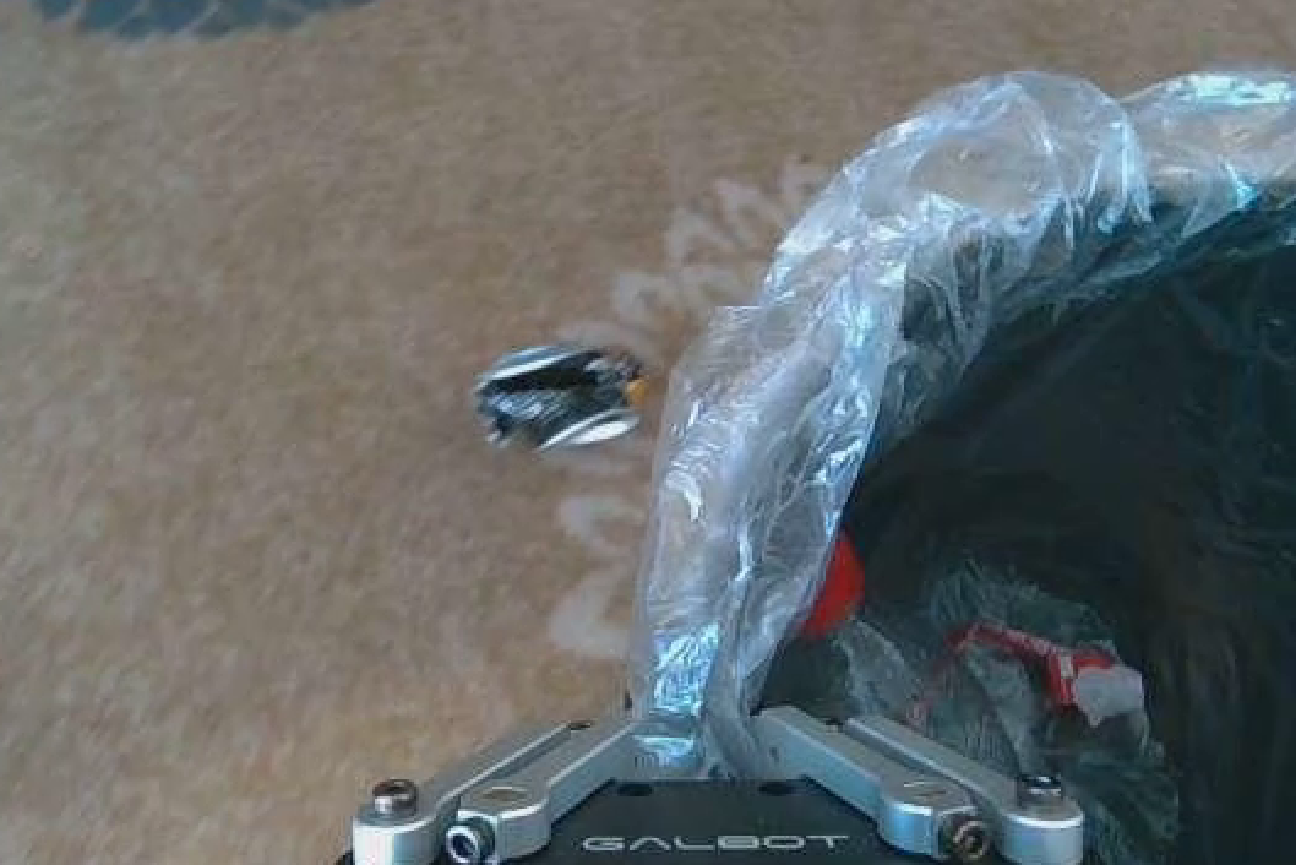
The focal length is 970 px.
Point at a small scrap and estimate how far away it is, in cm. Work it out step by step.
Position in the image: (559, 395)
Endpoints: (476, 403), (645, 388)
Apparent size = √((645 − 476)² + (403 − 388)²) = 170 px
Real size ≈ 7.9 cm
Distance = focal length × real size ÷ apparent size = 970 × 7.9 ÷ 170 = 45.1 cm
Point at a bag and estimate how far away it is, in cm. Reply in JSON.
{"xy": [826, 363], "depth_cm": 16.7}
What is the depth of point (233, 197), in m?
0.506
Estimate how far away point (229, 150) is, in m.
0.516
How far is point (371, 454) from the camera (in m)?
0.467
